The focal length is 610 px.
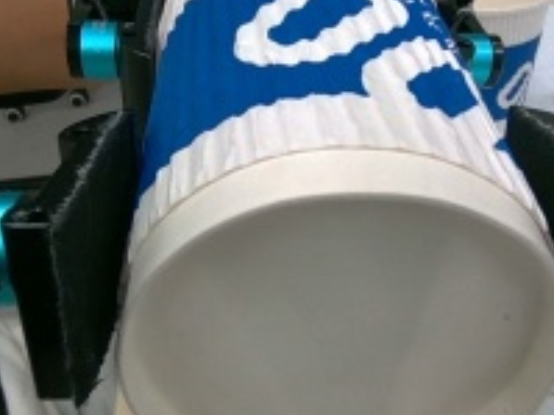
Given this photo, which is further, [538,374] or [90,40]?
[90,40]

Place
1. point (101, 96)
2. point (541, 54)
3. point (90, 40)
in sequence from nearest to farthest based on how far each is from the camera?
point (90, 40) < point (541, 54) < point (101, 96)

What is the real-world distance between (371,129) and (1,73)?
37.3 cm

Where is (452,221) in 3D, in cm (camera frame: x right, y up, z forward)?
(2.0, -0.2, 7.0)

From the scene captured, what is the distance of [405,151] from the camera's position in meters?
0.069

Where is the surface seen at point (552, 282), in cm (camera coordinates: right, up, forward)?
(3.3, -0.9, 7.4)

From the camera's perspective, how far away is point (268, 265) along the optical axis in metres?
0.073

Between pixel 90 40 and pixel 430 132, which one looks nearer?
pixel 430 132

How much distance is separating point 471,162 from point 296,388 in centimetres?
3.9

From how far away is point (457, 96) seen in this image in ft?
0.269

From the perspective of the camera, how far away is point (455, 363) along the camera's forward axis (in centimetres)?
8.4

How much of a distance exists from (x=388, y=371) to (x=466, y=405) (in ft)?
0.047

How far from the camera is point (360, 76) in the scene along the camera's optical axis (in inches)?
3.08

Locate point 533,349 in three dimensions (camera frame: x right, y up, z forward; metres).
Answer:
(0.034, -0.019, 0.082)

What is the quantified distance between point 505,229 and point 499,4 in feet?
1.140

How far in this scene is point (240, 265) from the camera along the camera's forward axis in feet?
0.238

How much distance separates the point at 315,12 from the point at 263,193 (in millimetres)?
37

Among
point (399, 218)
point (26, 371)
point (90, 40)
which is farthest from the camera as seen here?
point (26, 371)

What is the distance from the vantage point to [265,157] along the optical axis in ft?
0.228

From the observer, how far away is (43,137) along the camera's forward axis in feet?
5.780

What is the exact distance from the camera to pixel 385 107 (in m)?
0.074

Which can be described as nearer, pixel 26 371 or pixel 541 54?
pixel 26 371

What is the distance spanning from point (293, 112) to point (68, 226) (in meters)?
0.031
